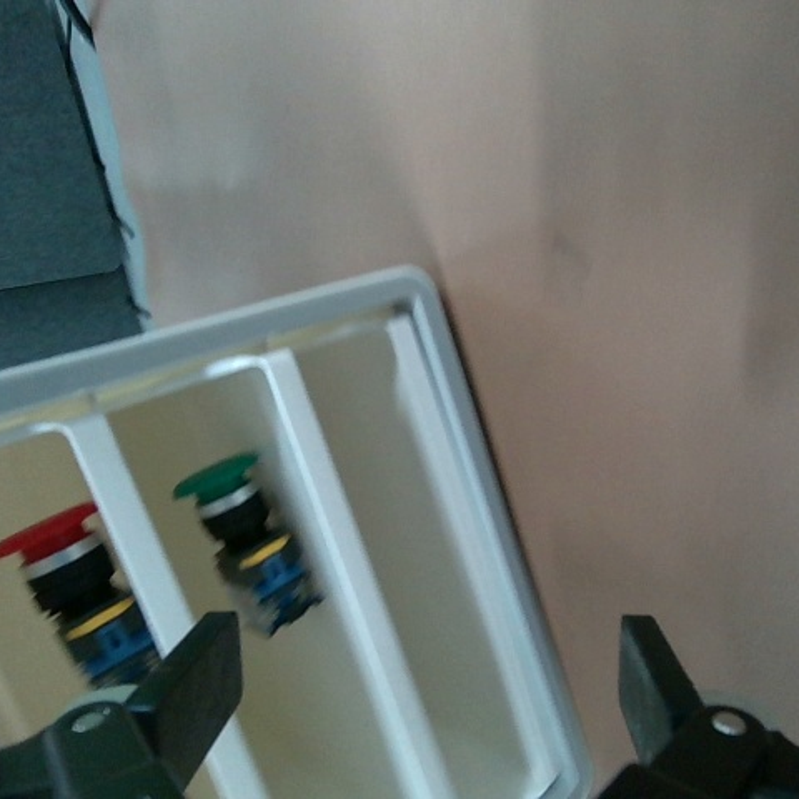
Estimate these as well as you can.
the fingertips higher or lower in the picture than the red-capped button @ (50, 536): lower
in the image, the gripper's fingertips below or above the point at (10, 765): above
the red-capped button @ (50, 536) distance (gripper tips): 0.168 m
